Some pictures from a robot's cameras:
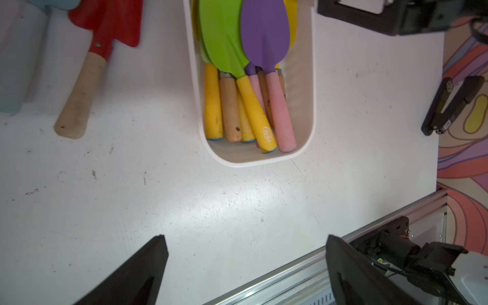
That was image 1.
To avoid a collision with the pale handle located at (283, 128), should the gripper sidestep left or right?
left
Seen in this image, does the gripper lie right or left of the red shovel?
right
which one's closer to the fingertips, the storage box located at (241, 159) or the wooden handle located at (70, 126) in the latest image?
storage box
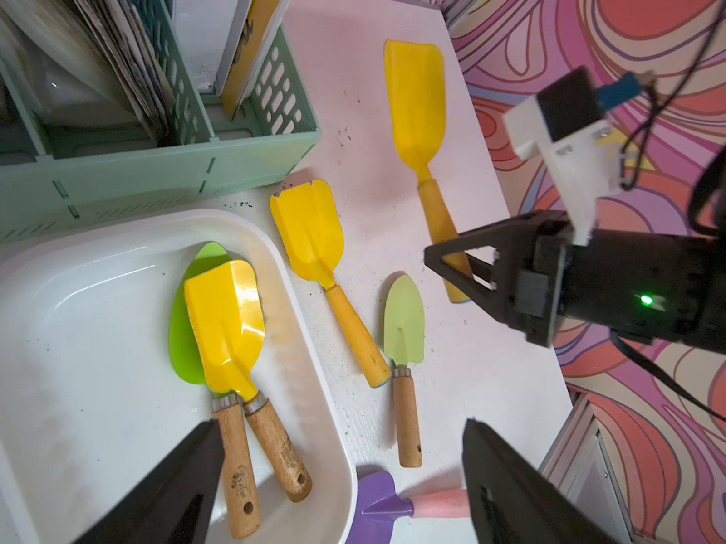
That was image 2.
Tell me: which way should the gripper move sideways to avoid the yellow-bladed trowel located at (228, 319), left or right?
right
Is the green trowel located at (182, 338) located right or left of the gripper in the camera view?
left
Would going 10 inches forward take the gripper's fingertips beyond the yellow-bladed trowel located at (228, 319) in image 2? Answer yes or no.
yes
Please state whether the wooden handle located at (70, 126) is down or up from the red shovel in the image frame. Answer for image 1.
down
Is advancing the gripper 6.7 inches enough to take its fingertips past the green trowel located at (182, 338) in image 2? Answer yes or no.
yes
